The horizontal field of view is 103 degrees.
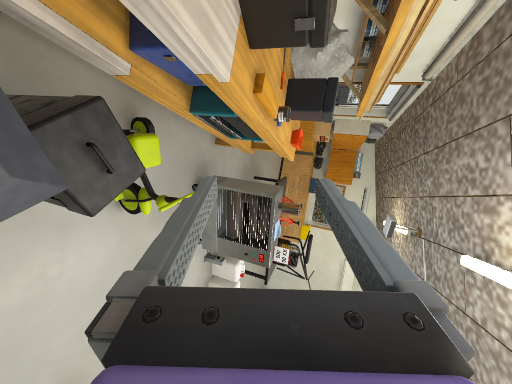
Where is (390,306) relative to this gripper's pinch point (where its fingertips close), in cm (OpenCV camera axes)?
(2.8, 3.6, -11.2)

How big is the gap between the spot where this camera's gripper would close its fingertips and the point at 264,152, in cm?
421.3

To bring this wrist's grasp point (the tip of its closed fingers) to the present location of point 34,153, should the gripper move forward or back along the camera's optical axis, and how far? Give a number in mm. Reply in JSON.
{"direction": "forward", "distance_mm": 206}

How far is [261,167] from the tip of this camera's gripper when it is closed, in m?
4.143

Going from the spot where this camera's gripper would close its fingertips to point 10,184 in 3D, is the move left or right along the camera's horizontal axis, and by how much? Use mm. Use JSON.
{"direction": "left", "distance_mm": 411}

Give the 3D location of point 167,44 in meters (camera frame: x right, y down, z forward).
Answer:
(-0.266, -0.442, 0.613)

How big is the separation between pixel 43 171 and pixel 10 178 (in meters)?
0.061

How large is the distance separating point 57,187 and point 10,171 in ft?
0.292

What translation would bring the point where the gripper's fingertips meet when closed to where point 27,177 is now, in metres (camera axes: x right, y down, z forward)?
(-0.408, -0.021, 0.189)

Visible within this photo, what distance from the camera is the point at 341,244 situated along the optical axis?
113 millimetres

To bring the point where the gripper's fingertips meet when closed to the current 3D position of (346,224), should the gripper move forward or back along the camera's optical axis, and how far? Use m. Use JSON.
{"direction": "back", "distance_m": 0.059}

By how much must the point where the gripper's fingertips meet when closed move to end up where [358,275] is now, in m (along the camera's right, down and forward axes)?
(0.038, 0.043, -0.074)

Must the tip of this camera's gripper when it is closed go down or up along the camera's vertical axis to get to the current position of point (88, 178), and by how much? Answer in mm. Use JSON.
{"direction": "up", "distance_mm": 39}

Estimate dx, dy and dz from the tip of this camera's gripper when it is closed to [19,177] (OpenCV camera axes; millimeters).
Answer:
(-406, -20, 175)

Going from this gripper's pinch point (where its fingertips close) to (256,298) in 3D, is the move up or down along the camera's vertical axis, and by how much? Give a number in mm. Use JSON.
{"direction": "down", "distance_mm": 34}

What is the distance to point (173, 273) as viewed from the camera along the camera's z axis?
83 mm

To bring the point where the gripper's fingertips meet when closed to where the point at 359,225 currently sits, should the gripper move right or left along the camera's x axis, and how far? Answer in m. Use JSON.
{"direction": "right", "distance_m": 0.045}

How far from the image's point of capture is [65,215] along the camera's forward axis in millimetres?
1139

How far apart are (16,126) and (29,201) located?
13.4 centimetres

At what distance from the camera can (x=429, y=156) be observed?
106.57 inches
